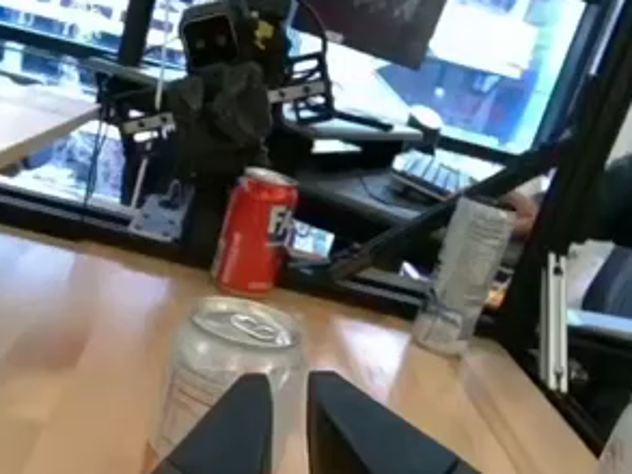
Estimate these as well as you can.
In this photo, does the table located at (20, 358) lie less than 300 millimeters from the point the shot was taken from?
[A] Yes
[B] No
B
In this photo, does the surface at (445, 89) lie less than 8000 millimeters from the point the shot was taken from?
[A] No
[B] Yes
B
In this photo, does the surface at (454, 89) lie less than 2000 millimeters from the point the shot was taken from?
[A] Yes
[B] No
B
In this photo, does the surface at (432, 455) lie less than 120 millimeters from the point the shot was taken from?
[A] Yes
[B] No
A
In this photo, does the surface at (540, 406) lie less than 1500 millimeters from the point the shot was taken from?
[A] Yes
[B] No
A
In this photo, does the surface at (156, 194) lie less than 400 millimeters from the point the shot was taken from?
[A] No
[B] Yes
A
